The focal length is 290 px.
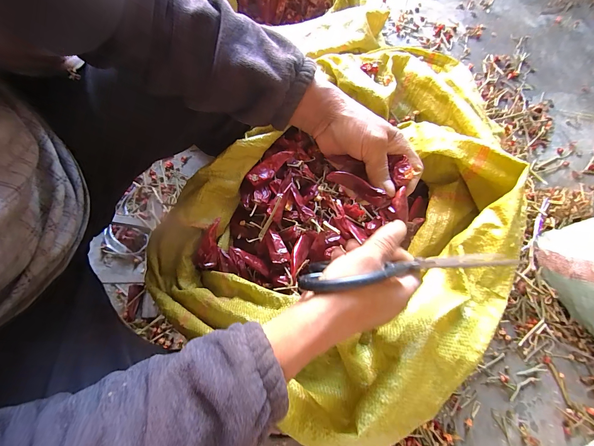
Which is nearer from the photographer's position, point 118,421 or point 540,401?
point 118,421

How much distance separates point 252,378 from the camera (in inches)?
7.49

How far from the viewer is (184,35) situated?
0.884 ft

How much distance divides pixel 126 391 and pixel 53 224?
21.2 cm

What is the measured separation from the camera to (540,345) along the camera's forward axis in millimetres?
701

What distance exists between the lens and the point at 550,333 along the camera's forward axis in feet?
2.319

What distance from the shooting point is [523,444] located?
2.097 ft

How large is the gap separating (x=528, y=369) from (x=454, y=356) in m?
0.591

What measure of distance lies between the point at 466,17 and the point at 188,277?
129.0cm

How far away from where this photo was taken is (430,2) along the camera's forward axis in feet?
3.461

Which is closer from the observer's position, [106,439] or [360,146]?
[106,439]

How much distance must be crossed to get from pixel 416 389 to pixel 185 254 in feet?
1.182

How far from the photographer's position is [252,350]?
20.4cm

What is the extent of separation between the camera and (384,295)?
0.235 metres

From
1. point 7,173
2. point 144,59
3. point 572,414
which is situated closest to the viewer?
point 7,173

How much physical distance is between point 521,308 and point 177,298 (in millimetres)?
797

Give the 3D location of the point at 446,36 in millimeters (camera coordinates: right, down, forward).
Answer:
(526, -657, 1008)

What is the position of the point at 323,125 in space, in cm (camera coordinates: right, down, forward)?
(2.9, -10.9, 31.8)

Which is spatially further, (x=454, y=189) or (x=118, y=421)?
(x=454, y=189)

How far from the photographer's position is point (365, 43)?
588mm

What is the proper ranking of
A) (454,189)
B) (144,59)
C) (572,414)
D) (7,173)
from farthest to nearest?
1. (572,414)
2. (454,189)
3. (144,59)
4. (7,173)

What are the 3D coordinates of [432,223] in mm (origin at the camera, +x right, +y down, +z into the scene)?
(213, 2, 449)

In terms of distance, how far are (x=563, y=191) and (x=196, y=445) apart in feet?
3.528
